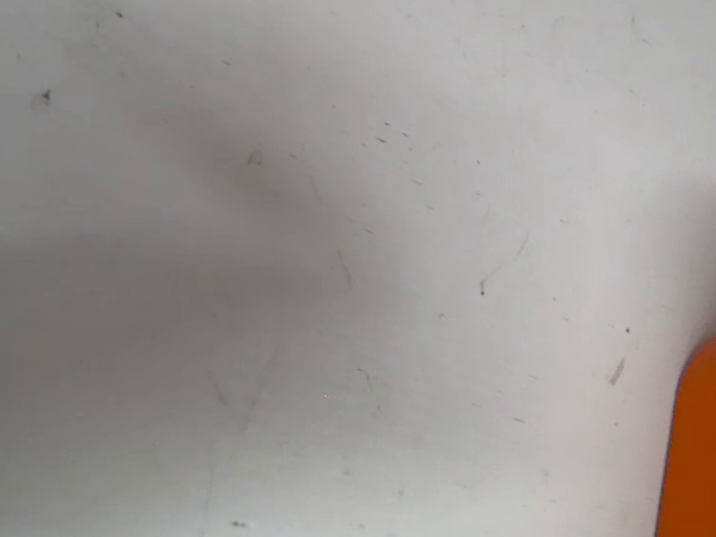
1. Which is further into the scene, the spot at pixel (258, 290) or the spot at pixel (461, 169)?
The spot at pixel (461, 169) is the farther one.
2. in the picture how much farther away the spot at pixel (653, 230) is than the spot at pixel (461, 176)
Around 1.1 in deeper.
3. Say the depth of the spot at pixel (549, 357).
That's 6.9 in.
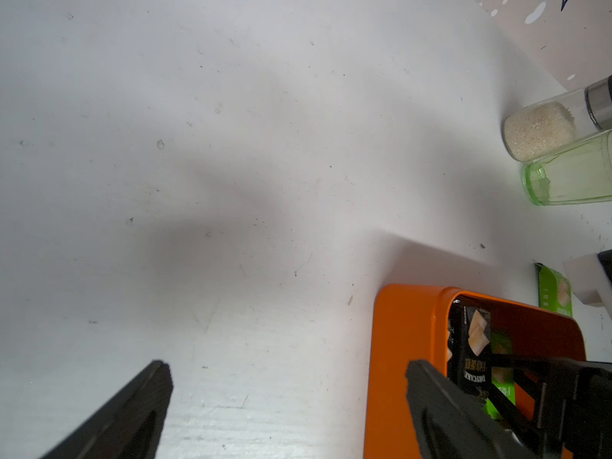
4. Which is further into the scene, the spot at pixel (228, 115) or the spot at pixel (401, 271)?
The spot at pixel (401, 271) is the farther one.
5. Say the depth of the spot at pixel (31, 141).
That's 4.9 in.
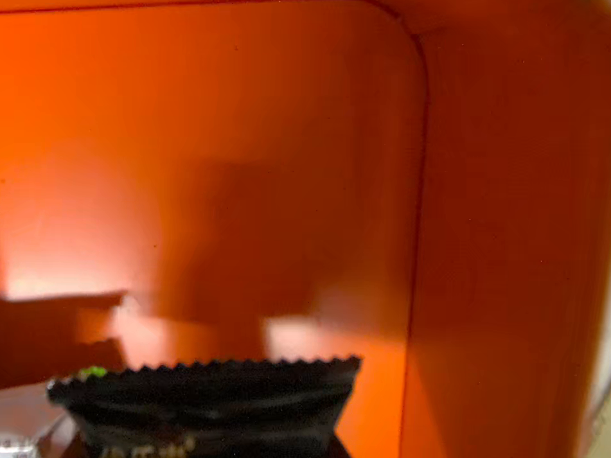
6. Say the depth of the spot at pixel (378, 133).
That's 4.6 in.
